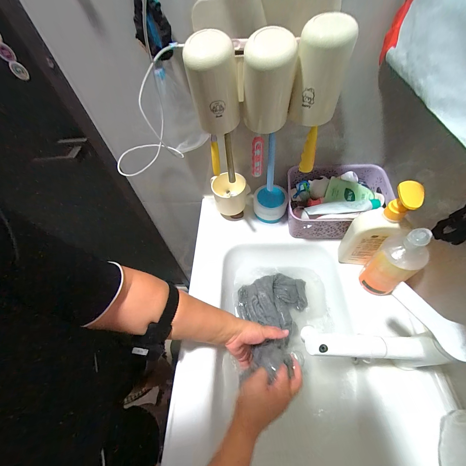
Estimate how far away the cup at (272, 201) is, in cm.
57.9
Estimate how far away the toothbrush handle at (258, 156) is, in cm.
39.0
